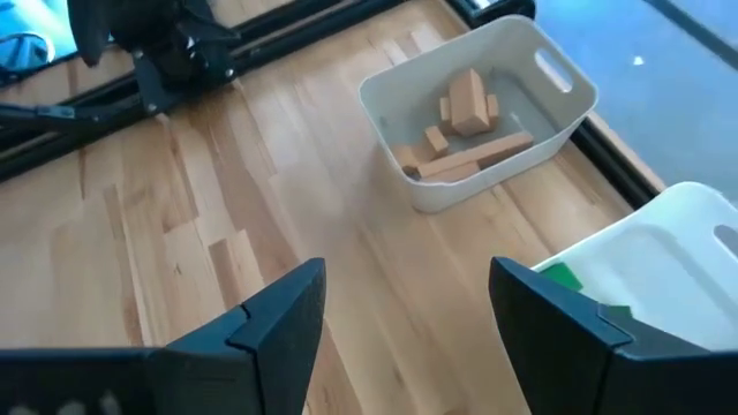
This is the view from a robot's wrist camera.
Less than 1000 millimeters between the lens and the spot at pixel (680,43)? Return a boolean.
false
Less than 200 millimeters between the lens and the spot at pixel (93,85)? Return a boolean.
false
Less than 59 millimeters between the lens and the spot at pixel (524,309)? Return a boolean.
false
Less than 3000 millimeters between the lens and the spot at pixel (664,31)? Return a boolean.
true
